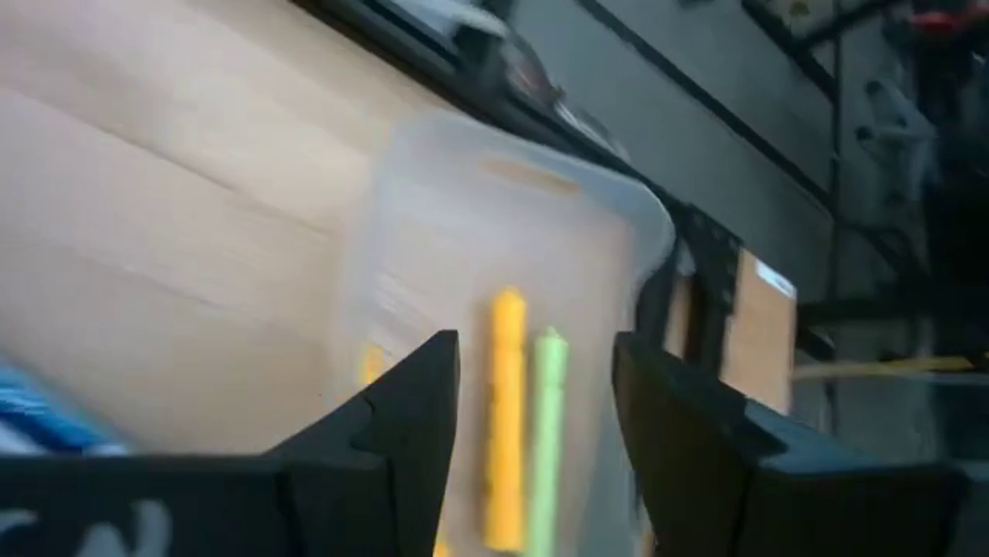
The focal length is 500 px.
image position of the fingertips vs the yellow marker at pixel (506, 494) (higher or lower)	higher
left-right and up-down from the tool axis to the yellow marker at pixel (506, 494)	4 millimetres to the left, then 120 millimetres down
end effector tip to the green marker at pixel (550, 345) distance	153 millimetres
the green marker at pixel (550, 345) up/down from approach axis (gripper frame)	68 millimetres down
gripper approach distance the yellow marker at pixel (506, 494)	88 millimetres
